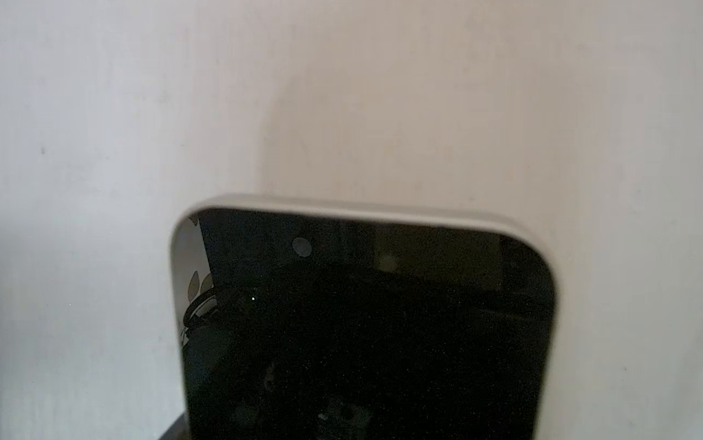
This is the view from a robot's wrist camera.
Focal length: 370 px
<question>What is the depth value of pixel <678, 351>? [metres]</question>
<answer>Around 0.093 metres.</answer>
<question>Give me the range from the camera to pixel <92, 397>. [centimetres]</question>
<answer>The depth is 10.8 centimetres.</answer>
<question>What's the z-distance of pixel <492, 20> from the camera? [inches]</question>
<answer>Estimated at 3.5 inches.</answer>
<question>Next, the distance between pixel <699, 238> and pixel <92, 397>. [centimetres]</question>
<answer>About 16.9 centimetres.</answer>
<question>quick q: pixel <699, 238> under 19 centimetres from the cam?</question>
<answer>Yes.</answer>
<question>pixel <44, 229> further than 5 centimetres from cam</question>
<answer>Yes.</answer>
